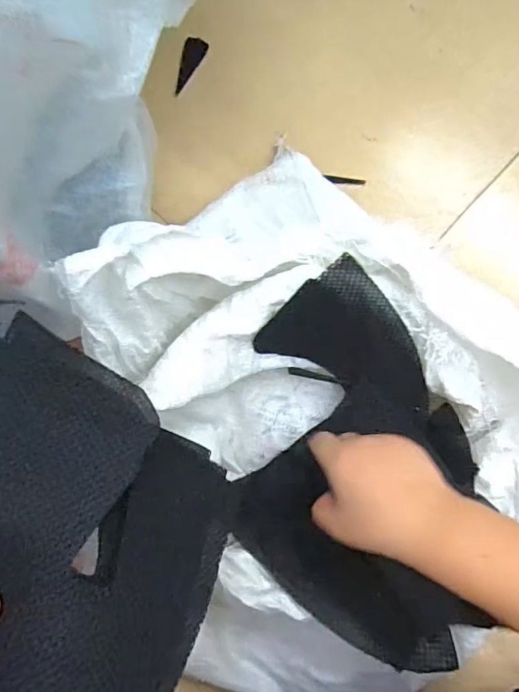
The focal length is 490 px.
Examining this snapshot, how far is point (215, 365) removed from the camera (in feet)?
1.304

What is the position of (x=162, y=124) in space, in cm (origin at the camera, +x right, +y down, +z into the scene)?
(-11.2, -25.6, 56.9)

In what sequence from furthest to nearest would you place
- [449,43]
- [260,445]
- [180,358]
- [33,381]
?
1. [449,43]
2. [260,445]
3. [180,358]
4. [33,381]

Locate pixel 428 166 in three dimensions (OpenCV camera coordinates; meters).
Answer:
(0.182, -0.192, 0.528)

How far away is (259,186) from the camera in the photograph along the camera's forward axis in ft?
1.650

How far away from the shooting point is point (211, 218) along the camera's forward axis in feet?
1.586

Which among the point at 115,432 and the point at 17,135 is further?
the point at 115,432

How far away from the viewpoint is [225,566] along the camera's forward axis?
39.5 centimetres

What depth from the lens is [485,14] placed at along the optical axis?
542 millimetres

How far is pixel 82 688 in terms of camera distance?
0.242m

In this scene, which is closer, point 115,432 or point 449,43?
point 115,432

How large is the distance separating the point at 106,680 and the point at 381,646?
0.224 meters

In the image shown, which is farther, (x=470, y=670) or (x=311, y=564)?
(x=470, y=670)

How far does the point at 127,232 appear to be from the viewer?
1.014 feet

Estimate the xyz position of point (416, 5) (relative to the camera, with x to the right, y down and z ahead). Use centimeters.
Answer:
(17.3, -37.6, 54.4)

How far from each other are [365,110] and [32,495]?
19.92 inches

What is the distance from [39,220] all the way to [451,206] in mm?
400

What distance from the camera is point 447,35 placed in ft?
1.784

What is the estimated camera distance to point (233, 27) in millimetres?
562

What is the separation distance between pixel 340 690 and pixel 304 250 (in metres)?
0.379

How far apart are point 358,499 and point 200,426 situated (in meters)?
0.168

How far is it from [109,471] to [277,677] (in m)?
0.302

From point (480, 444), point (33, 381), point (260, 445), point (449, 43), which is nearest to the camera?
point (33, 381)
